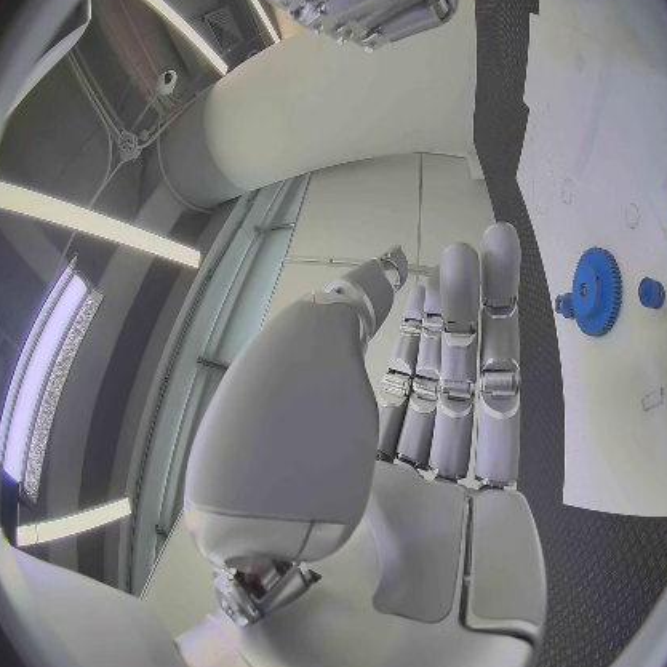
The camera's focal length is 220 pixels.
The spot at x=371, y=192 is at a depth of 1.35 metres.
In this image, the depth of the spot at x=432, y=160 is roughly 1.27 metres.
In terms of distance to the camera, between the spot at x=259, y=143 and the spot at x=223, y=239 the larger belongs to the spot at x=223, y=239.
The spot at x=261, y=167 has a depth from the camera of 1.26 metres.
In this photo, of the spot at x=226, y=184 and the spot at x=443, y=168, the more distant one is the spot at x=226, y=184.
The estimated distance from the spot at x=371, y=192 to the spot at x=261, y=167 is 0.76 metres.
